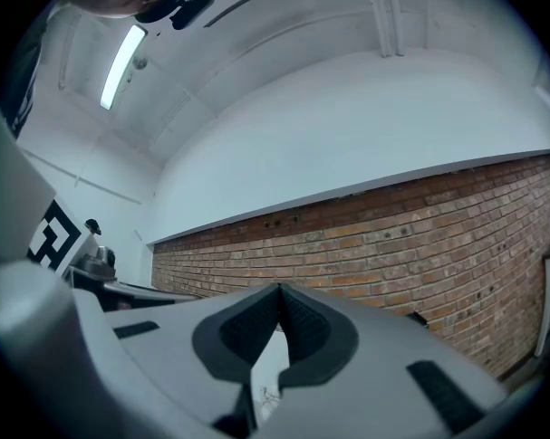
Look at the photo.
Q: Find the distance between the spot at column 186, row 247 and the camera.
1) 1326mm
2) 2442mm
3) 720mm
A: 1
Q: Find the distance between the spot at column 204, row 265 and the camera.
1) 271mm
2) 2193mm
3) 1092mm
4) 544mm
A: 3
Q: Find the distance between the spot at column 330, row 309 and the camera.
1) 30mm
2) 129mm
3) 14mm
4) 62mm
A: 4
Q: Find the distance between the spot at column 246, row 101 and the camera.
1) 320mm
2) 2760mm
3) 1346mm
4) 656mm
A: 3
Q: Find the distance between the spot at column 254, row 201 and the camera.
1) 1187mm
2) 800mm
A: 2
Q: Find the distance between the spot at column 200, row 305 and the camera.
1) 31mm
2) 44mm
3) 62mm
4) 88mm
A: 3
